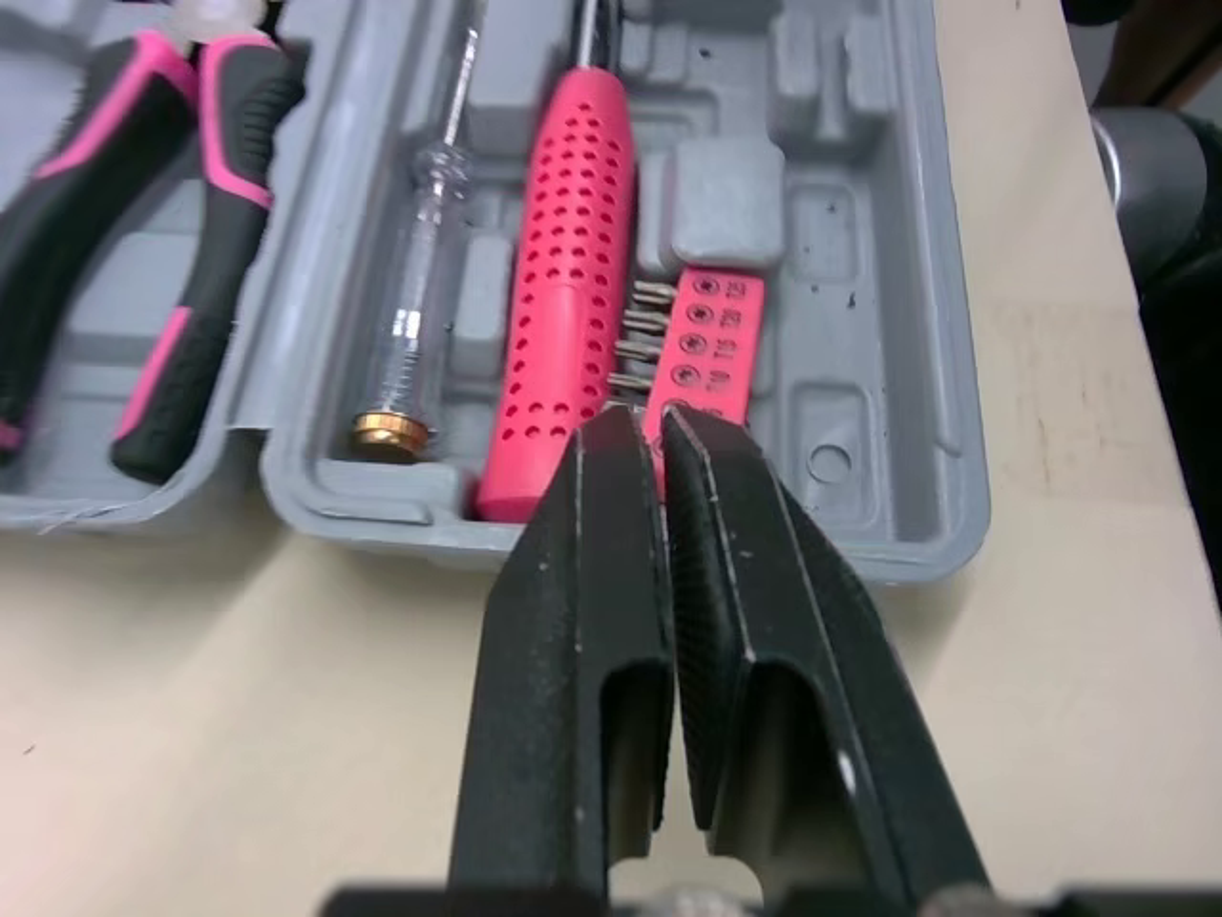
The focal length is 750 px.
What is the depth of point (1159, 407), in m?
0.140
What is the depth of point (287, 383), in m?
0.128
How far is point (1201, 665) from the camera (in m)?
0.119
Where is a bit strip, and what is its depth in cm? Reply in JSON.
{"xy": [701, 365], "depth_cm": 13.5}
